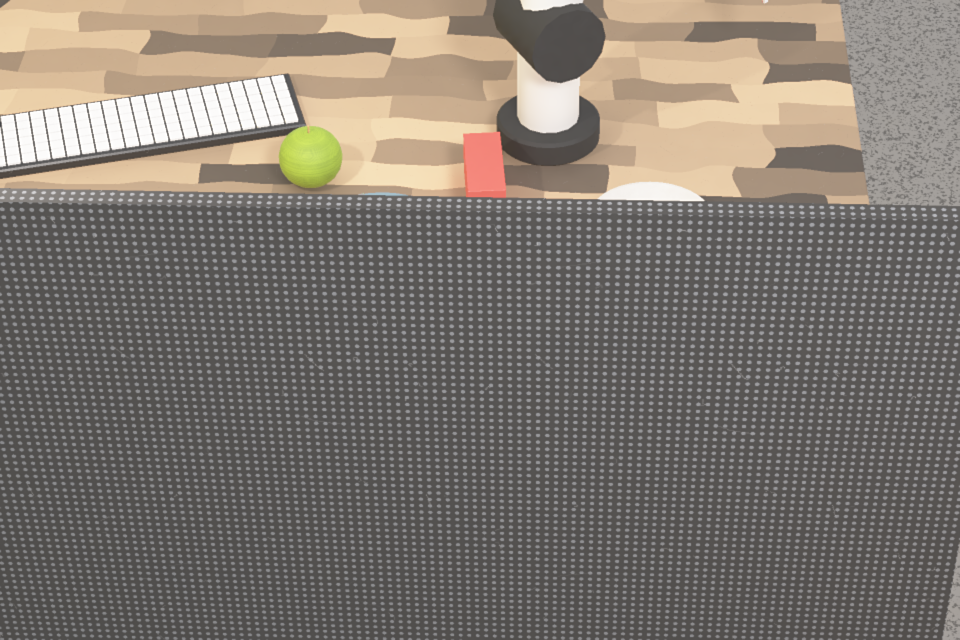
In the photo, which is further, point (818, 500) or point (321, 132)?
point (321, 132)

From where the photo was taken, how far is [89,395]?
201.0cm

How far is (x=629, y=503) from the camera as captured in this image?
2063mm

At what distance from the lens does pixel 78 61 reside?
9.820ft

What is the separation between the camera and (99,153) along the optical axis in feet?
9.17

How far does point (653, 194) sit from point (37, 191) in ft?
3.35

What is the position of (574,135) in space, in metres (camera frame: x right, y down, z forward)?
(0.121, -0.236, 2.775)

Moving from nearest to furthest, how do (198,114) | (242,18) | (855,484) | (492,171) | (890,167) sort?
(855,484) → (492,171) → (198,114) → (242,18) → (890,167)

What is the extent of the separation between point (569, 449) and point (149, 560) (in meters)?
0.44

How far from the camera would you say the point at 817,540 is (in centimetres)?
208.1

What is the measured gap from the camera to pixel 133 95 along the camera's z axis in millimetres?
2925

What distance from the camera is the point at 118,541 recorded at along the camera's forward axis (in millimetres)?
2131

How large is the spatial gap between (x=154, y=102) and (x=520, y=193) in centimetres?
52.0

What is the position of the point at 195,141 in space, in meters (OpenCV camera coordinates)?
(-0.369, -0.232, 2.816)

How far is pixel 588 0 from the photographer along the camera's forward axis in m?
3.10

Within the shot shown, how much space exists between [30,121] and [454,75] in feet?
1.87

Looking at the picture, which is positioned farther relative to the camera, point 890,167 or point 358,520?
point 890,167
